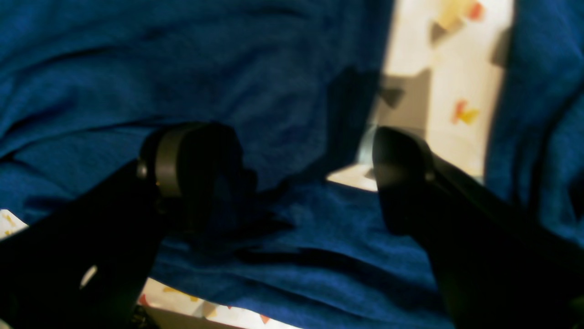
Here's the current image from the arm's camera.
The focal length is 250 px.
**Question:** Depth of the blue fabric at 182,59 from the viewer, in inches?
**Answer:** Roughly 3.5 inches

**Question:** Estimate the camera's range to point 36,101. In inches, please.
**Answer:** Roughly 4.0 inches

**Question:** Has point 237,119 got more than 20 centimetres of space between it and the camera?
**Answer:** No

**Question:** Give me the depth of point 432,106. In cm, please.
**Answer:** Roughly 9.8 centimetres

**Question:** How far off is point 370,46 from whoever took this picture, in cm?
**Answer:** Roughly 9.3 centimetres

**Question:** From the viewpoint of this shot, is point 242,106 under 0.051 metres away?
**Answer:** No

